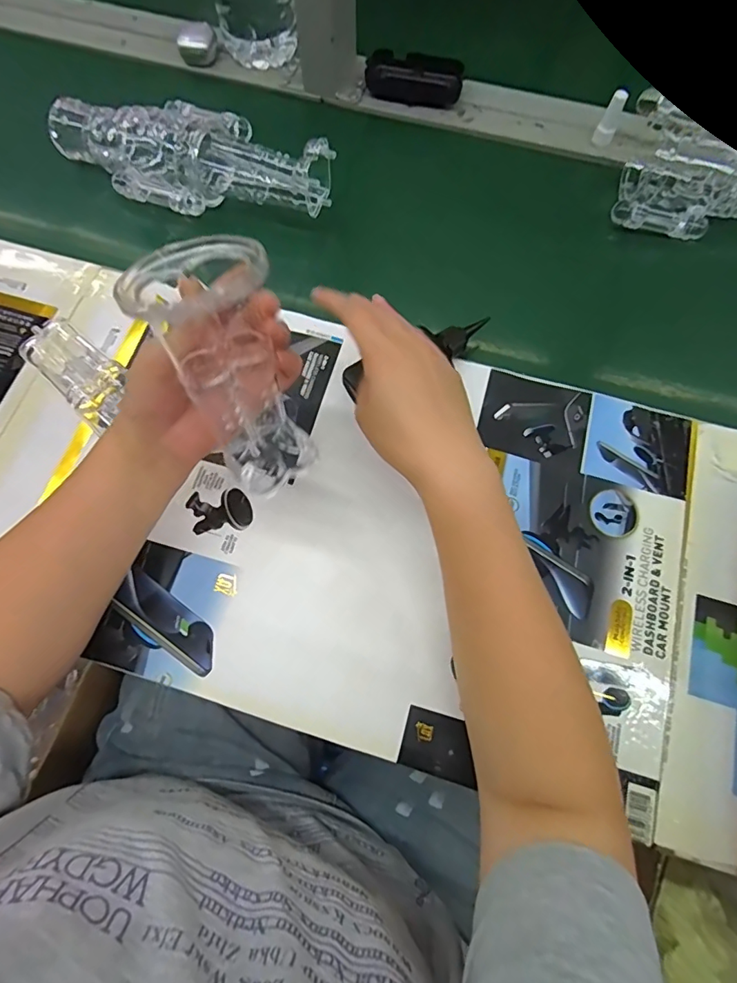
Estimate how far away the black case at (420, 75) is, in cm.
56.0
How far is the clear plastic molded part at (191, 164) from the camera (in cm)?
48.7
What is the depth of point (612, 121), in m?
0.513
